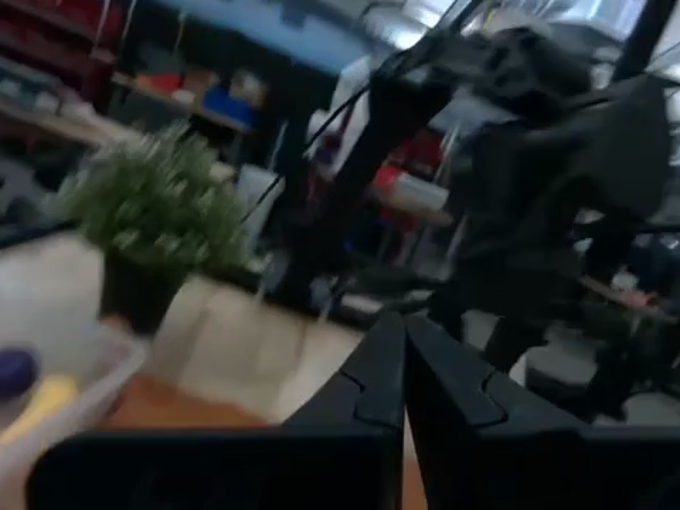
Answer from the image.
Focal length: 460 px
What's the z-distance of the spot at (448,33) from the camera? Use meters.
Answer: 0.47
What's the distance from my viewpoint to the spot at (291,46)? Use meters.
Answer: 4.35
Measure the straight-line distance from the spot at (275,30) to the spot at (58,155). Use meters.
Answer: 2.27
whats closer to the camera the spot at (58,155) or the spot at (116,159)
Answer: spot at (116,159)
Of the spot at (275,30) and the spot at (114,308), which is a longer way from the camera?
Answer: spot at (275,30)
